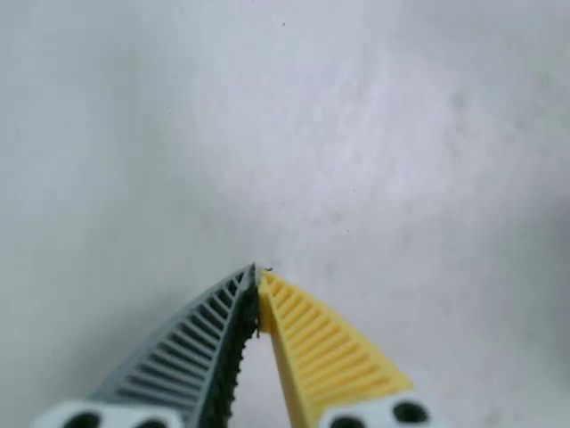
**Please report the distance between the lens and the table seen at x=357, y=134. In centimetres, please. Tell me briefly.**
16.0 centimeters, roughly.

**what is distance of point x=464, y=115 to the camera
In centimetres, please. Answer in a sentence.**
The depth is 15.8 centimeters.

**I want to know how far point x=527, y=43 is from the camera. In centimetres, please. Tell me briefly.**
Roughly 16.1 centimeters from the viewpoint.

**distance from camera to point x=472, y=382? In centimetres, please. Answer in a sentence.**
The camera is 14.4 centimeters from point x=472, y=382.

